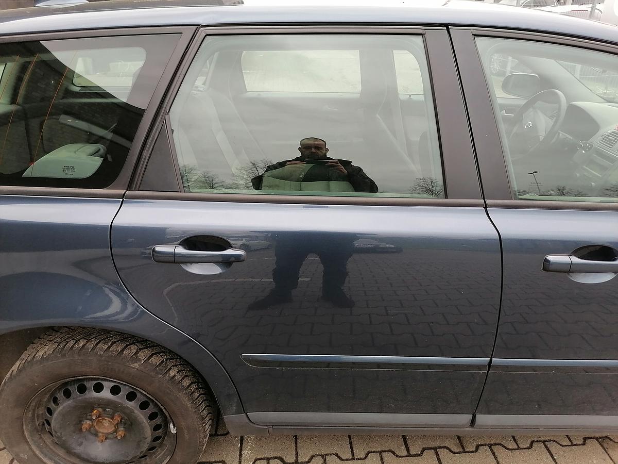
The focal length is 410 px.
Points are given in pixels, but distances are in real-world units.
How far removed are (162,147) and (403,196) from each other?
799 millimetres

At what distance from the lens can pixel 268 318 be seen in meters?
1.35

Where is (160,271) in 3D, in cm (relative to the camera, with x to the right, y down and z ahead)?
(-47, 12, 129)

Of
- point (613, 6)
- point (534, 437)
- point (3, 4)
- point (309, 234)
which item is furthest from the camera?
point (3, 4)

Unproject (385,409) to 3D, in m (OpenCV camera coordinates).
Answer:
(0.28, 0.64, 1.49)

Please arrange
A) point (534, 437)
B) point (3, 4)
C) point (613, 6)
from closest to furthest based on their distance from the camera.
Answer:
point (534, 437) → point (613, 6) → point (3, 4)

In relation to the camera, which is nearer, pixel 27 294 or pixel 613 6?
pixel 27 294

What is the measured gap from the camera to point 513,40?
1.37 meters

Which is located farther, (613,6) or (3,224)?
(613,6)

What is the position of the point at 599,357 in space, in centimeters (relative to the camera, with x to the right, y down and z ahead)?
(99, 43, 140)

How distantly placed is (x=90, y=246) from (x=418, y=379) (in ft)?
3.85

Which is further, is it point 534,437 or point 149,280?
point 534,437

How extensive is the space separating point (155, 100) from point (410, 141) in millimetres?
846

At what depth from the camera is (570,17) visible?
1.44m

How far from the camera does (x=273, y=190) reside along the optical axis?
53.1 inches

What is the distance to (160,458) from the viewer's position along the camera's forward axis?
1.62 metres

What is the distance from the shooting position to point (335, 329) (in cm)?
137

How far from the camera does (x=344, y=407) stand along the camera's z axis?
148 centimetres

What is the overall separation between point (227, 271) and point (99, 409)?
779 mm

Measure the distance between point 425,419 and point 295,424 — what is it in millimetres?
474

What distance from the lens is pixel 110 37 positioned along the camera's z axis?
135cm

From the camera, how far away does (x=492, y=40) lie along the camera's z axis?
1.36m

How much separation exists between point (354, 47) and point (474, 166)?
0.56m
